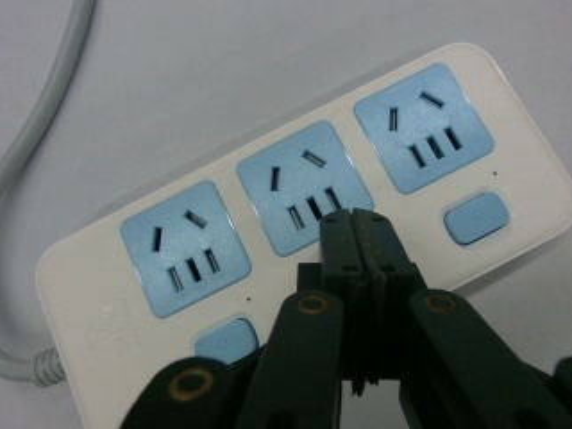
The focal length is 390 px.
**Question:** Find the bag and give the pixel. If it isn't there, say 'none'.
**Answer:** none

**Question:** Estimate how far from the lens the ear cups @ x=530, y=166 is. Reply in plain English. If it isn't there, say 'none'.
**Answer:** none

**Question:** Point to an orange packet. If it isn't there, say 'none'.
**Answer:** none

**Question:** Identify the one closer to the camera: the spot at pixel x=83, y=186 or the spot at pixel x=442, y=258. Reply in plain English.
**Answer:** I'd say the spot at pixel x=442, y=258.

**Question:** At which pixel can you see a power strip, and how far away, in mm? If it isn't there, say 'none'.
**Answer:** x=299, y=233, 120mm

